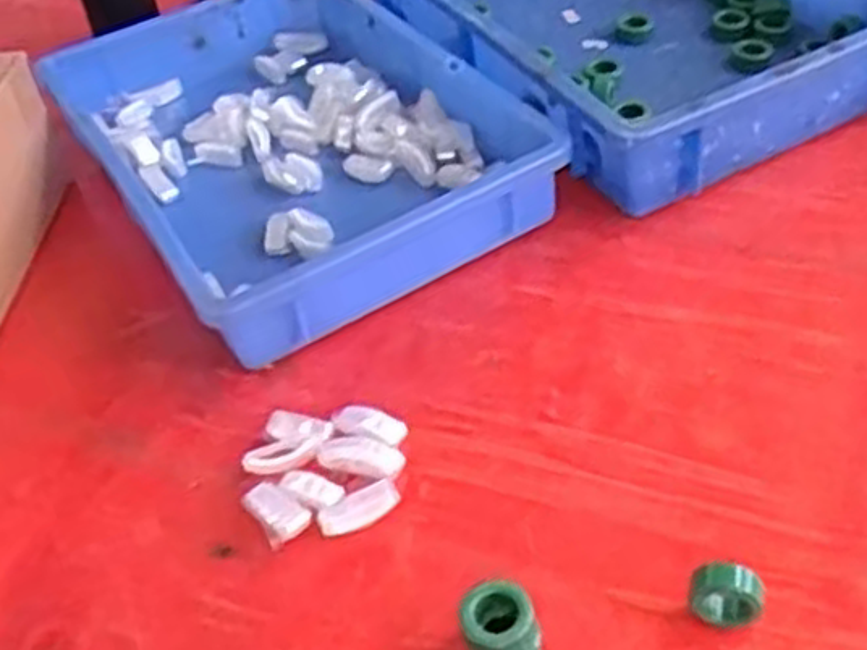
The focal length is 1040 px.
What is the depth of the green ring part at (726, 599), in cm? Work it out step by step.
Edge pixels: (688, 594), (764, 594)
True size ≈ 3.2 cm
Size in the image = 764 − 688 = 76 px
Depth = focal length × true size ÷ size in the image = 1040 × 3.2 ÷ 76 = 43.8 cm
